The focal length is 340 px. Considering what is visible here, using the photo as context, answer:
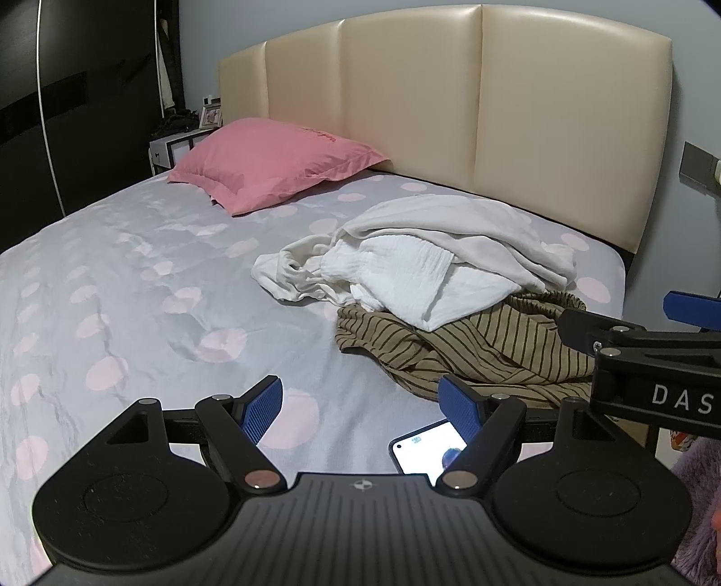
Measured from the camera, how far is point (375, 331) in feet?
1.21

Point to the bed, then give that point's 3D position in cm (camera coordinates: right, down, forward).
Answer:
(135, 280), at (-43.8, -4.2, 54.0)

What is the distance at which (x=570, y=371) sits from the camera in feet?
0.99

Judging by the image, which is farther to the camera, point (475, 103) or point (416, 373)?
point (475, 103)

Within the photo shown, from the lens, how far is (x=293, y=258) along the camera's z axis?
47.9 cm

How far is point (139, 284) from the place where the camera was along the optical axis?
526mm

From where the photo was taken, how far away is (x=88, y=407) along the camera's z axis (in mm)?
298

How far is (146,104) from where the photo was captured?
5.422 feet

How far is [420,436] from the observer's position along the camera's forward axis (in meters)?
0.29

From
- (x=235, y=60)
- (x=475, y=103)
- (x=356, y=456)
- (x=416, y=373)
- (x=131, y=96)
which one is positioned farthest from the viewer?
(x=131, y=96)

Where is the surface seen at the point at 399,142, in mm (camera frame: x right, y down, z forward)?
(107, -462, 894)

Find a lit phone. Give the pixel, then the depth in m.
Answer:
(428, 446), 0.278 m

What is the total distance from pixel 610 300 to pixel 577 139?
0.37m

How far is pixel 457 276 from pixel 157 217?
84.5cm

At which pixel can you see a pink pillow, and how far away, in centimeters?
(274,167), 81.7 centimeters

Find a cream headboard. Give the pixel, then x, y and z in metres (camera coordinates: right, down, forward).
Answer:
(451, 112), at (0.226, -0.485, 0.746)

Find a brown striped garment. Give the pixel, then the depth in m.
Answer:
(487, 352), 0.331 m

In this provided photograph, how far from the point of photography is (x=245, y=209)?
759 mm

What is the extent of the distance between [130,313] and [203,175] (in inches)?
27.91

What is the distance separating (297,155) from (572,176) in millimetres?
696

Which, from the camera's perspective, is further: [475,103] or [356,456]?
[475,103]

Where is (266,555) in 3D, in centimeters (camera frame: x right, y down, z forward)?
(-1.5, 4.0, 4.0)
